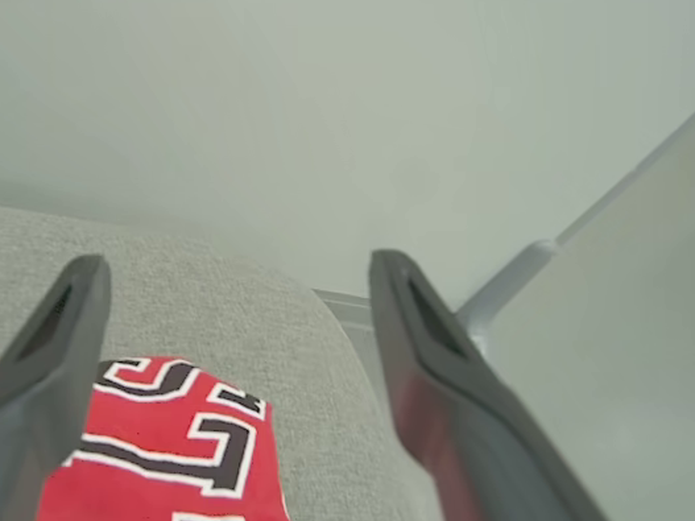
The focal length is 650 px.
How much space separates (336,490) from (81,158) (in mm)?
391

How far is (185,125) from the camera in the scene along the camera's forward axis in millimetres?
556

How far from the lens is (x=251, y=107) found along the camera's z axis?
1.842 ft

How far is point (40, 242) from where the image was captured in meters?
0.305

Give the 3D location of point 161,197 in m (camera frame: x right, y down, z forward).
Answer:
(-0.179, -0.061, 0.612)

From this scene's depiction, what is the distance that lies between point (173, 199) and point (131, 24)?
192 mm

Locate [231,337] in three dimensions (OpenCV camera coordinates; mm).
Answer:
(-60, 40, 339)

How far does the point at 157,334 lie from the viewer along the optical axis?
0.308 metres

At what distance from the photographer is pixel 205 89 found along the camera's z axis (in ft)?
1.749

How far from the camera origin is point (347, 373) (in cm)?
37.6

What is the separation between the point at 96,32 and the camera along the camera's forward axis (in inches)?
18.49

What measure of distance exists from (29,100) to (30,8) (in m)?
0.086

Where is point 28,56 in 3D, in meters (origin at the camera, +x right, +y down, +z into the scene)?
(-0.251, -0.163, 0.472)

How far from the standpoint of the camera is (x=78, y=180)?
1.873 ft

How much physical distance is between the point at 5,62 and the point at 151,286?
0.280 m

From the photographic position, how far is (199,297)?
0.346 meters

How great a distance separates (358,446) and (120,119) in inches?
13.89
